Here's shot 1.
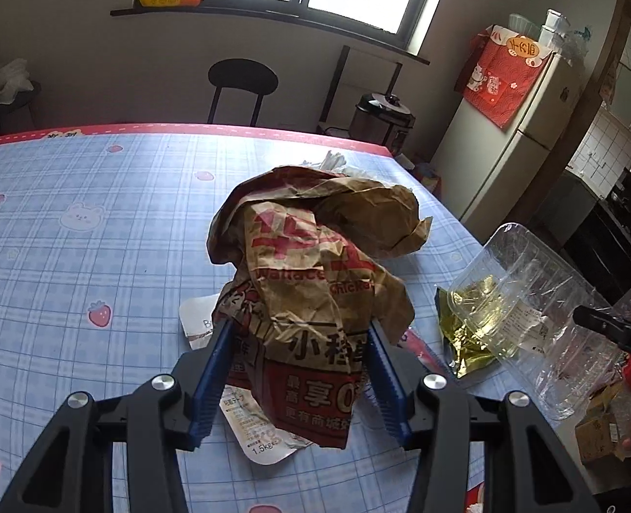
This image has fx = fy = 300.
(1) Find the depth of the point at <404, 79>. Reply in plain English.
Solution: The camera depth at the point at <404, 79> is 1.418 metres.
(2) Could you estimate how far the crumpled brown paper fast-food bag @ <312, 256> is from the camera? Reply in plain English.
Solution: The crumpled brown paper fast-food bag @ <312, 256> has a depth from the camera of 0.114 metres.
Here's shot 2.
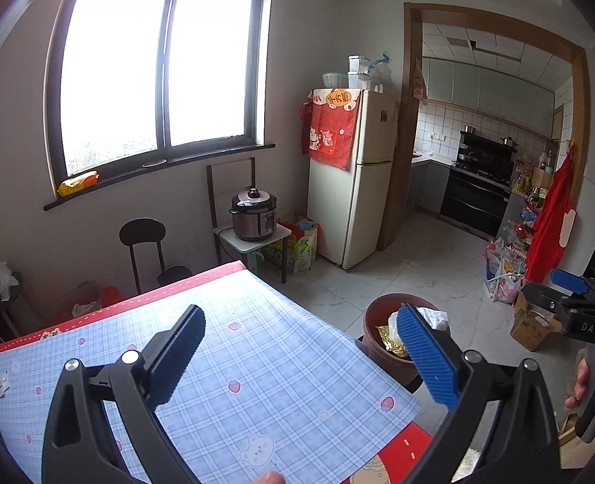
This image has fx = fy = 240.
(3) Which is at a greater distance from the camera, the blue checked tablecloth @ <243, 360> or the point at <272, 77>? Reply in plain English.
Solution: Given the blue checked tablecloth @ <243, 360> and the point at <272, 77>, the farther one from the lens is the point at <272, 77>.
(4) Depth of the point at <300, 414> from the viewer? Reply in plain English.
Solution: The point at <300, 414> is at a depth of 0.354 metres.
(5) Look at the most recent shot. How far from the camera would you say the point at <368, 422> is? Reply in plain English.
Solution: Seen from the camera, the point at <368, 422> lies at a depth of 0.329 metres.
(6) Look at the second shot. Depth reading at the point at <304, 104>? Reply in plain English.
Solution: From the lens, the point at <304, 104> is about 1.577 metres away.
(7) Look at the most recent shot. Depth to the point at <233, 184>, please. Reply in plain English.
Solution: Measured from the camera, the point at <233, 184> is 1.578 metres away.
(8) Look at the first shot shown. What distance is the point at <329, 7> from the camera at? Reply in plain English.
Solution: The camera is separated from the point at <329, 7> by 1.116 metres.
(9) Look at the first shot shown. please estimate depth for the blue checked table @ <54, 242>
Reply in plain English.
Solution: The camera sees the blue checked table @ <54, 242> at a depth of 0.256 metres.
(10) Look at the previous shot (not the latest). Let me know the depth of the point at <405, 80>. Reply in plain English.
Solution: Looking through the camera, the point at <405, 80> is about 1.425 metres away.
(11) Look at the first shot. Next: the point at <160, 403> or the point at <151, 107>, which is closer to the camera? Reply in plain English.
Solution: The nearer to the camera, of the point at <160, 403> and the point at <151, 107>, is the point at <160, 403>.
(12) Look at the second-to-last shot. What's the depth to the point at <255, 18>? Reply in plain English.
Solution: The point at <255, 18> appears at a camera distance of 0.935 metres.
